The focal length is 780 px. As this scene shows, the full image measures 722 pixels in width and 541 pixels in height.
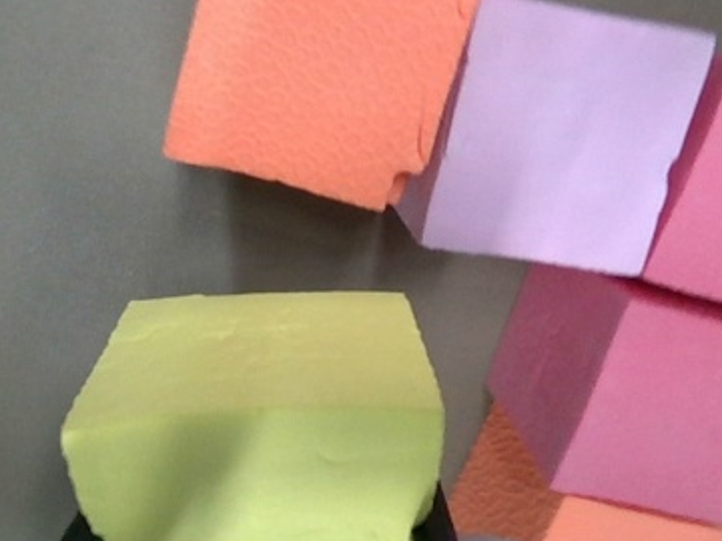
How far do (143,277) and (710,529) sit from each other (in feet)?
0.609

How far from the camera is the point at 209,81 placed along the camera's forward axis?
16.3 cm

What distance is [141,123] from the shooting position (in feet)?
0.741

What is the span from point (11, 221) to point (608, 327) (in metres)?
0.175

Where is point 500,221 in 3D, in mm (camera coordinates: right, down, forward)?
(32, -12, 182)

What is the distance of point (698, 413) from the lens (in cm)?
21.5

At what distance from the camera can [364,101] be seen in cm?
17.2

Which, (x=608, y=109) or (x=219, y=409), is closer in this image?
(x=219, y=409)

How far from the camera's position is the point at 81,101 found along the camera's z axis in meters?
0.221

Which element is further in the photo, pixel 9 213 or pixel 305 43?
pixel 9 213

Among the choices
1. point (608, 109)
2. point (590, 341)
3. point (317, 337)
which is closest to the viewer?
point (317, 337)

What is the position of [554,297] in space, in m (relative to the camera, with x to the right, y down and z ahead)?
(0.058, 0.008, 0.237)

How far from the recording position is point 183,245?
242 millimetres

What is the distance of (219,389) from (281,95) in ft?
0.229

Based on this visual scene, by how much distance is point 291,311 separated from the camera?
161 millimetres

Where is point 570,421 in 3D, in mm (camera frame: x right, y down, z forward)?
(56, 40, 215)

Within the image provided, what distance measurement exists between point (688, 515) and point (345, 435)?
14.7 cm

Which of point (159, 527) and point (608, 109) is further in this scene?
point (608, 109)

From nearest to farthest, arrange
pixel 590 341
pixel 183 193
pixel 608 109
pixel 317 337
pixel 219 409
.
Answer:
pixel 219 409 → pixel 317 337 → pixel 608 109 → pixel 590 341 → pixel 183 193

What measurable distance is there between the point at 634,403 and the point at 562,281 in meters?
0.041

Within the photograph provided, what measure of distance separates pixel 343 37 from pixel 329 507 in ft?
0.315

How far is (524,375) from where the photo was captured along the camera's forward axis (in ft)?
0.808

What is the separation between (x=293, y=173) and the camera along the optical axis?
0.573 ft
